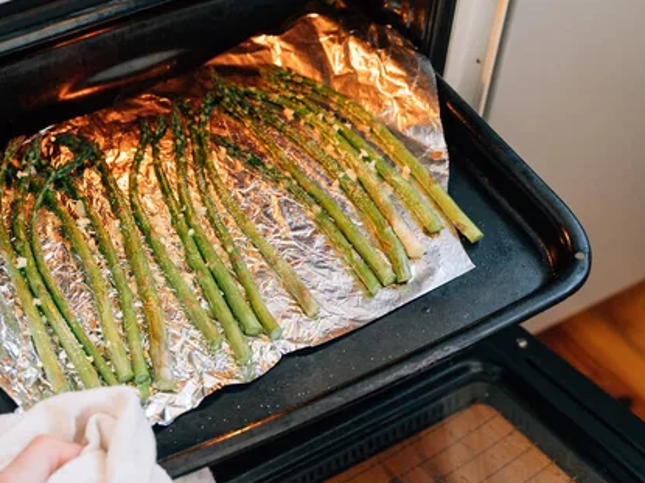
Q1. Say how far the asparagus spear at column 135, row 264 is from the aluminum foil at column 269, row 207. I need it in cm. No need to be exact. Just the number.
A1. 11

